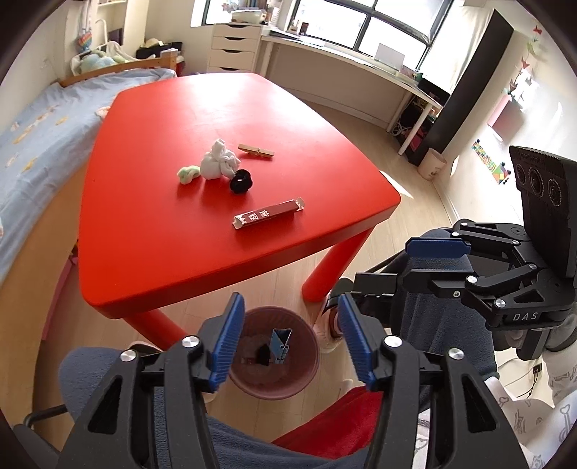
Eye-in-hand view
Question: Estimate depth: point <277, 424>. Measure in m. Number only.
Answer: 0.486

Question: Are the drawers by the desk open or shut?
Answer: The drawers by the desk are shut.

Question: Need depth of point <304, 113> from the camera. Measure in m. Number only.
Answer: 0.490

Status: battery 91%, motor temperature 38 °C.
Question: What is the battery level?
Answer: The battery level is 91%.

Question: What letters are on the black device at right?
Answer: The black device at right is marked with the letters DAS.

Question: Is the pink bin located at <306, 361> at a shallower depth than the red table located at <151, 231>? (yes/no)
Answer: No

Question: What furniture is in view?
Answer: A table, a bed, a desk and a set of drawers are in view.

